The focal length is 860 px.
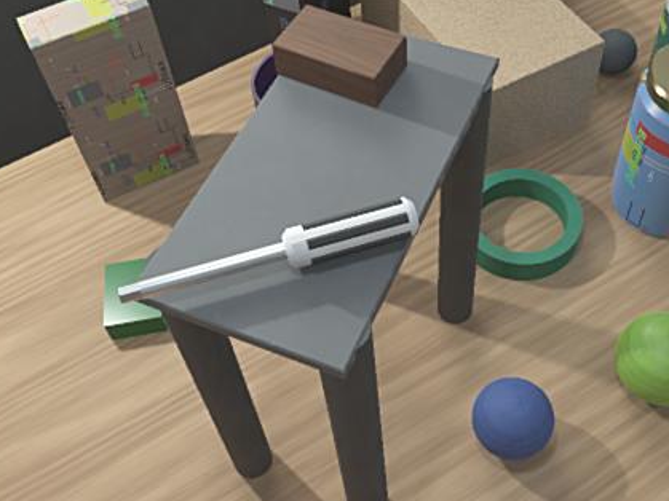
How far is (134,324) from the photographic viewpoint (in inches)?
26.58

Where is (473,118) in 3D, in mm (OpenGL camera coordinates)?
(79, 75, -484)

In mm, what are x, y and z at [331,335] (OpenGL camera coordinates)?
(-1, -39, -388)

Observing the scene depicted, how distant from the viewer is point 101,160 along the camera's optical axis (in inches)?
28.89

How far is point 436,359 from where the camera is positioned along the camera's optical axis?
0.654 m

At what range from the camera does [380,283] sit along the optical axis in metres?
0.402

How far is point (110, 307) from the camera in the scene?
26.78 inches

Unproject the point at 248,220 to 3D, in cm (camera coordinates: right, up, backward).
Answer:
(-4.3, 1.5, -43.0)

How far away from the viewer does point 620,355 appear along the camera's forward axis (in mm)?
600

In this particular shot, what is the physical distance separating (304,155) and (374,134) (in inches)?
1.55

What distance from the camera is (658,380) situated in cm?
57.7

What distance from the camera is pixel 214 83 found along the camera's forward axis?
0.851m

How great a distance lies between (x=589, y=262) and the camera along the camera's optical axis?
0.693 metres
